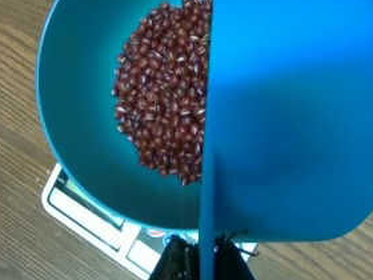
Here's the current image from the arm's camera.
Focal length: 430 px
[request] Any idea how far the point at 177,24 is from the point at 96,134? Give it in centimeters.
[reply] About 8.6 centimeters.
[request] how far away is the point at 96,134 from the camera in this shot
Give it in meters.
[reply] It's roughly 0.273 meters from the lens.
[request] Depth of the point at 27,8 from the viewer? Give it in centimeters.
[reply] It's roughly 35.8 centimeters from the lens.
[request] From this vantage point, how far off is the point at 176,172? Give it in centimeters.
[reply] Roughly 27.6 centimeters.
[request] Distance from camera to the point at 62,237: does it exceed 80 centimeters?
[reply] no
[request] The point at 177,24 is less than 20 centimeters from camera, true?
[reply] no
